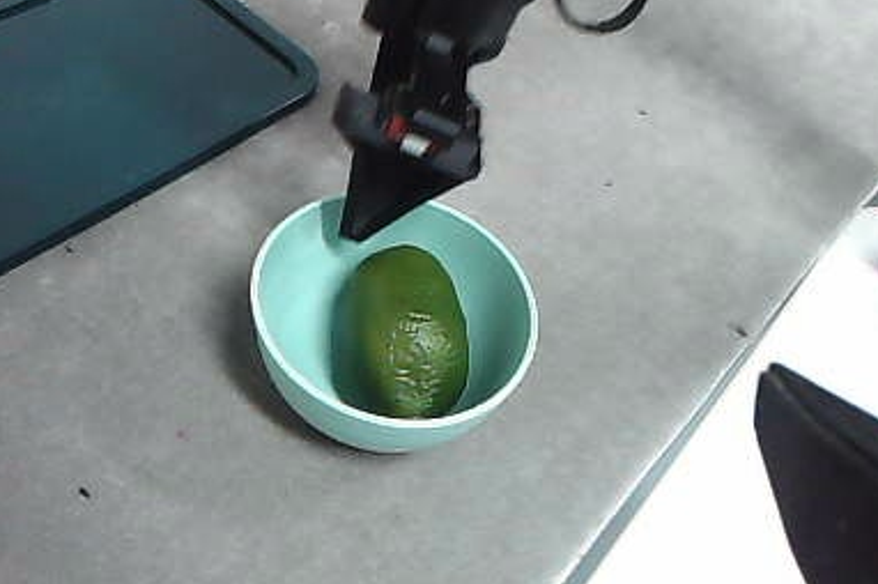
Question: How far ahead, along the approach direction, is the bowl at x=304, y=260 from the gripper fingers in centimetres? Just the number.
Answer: 31.9

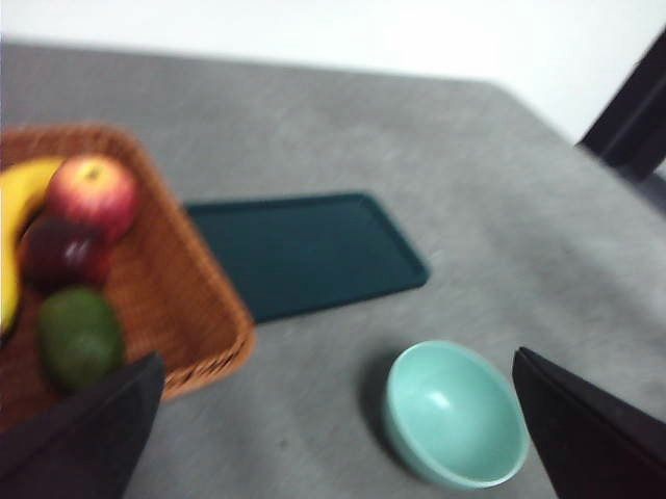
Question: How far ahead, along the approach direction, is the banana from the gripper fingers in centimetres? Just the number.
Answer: 29.0

